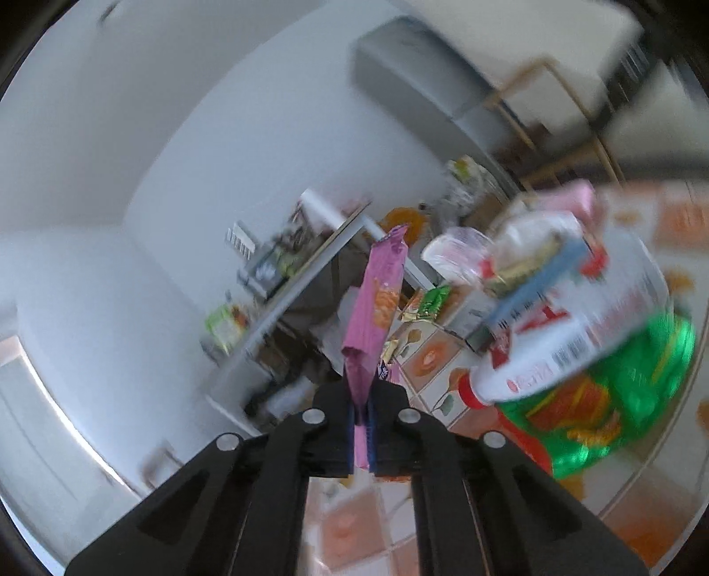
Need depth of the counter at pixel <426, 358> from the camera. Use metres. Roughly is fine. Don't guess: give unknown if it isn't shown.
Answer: 0.40 metres
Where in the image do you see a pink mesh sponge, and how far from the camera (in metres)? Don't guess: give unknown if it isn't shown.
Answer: unknown
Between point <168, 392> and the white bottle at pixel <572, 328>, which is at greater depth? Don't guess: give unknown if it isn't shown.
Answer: point <168, 392>
